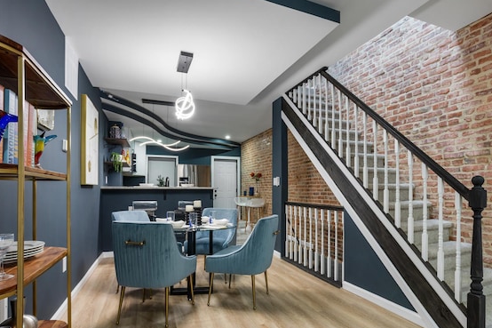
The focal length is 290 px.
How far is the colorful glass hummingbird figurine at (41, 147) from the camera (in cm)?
144.8
